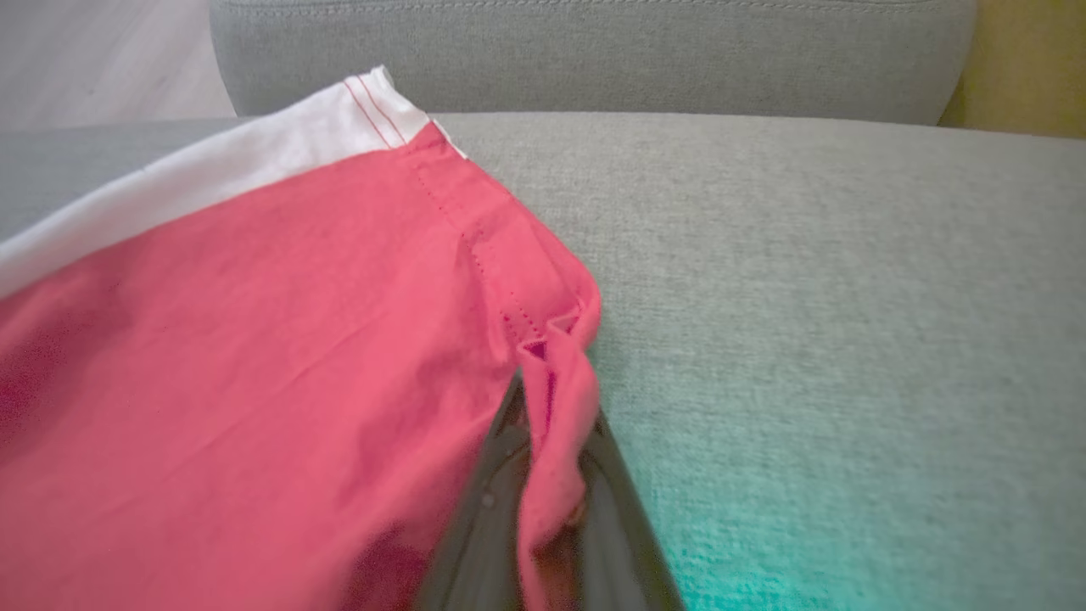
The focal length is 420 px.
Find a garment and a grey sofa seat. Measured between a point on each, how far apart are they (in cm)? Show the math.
Garment: at (281, 308), depth ≈ 11.8 cm
Grey sofa seat: at (790, 58), depth ≈ 25.7 cm
Offset in the image plane ≈ 28.6 cm
Depth offset = 25.7 - 11.8 = 13.9 cm
Straight-line distance = sqrt(offset in the image plane^2 + depth offset^2) = sqrt(28.6^2 + 13.9^2) = 31.8 cm
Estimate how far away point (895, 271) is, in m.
0.111
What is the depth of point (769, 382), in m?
0.098
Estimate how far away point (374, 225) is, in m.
0.130
